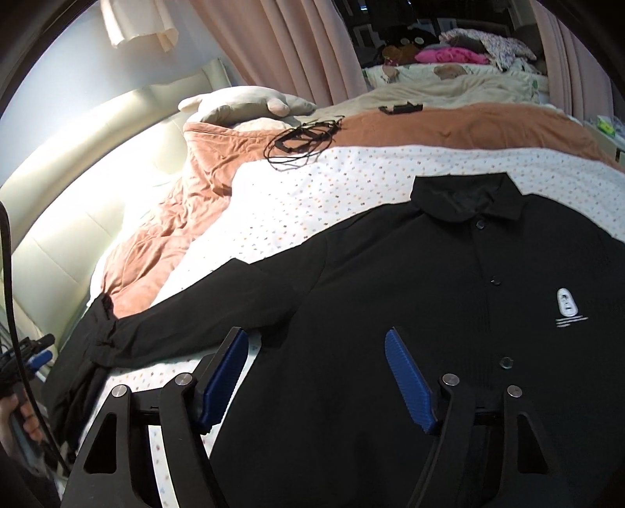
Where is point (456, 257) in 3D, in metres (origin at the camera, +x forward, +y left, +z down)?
(0.253, -0.170, -0.013)

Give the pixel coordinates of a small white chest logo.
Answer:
(567, 305)

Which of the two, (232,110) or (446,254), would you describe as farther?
(232,110)

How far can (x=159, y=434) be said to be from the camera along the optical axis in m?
0.200

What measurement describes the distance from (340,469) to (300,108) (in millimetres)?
1214

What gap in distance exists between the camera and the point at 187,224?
0.699 metres

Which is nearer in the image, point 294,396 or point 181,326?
point 294,396

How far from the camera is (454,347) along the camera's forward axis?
183mm

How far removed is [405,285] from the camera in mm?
252

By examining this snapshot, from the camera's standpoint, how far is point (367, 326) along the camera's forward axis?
0.755 feet

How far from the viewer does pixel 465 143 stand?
0.448m

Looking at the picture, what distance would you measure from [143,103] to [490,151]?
1.449m

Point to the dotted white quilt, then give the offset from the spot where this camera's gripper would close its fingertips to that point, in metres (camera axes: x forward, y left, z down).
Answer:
[352,176], offset (0.398, -0.085, -0.249)

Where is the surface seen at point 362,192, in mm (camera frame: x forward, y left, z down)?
(473, -98, -155)

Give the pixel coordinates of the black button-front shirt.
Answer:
[449, 297]

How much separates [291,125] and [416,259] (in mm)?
826

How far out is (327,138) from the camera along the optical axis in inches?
24.09

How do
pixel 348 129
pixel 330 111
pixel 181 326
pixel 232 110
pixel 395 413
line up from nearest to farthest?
pixel 395 413
pixel 181 326
pixel 348 129
pixel 232 110
pixel 330 111

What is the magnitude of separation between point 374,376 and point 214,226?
0.533m

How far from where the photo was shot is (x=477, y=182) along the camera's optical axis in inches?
13.58
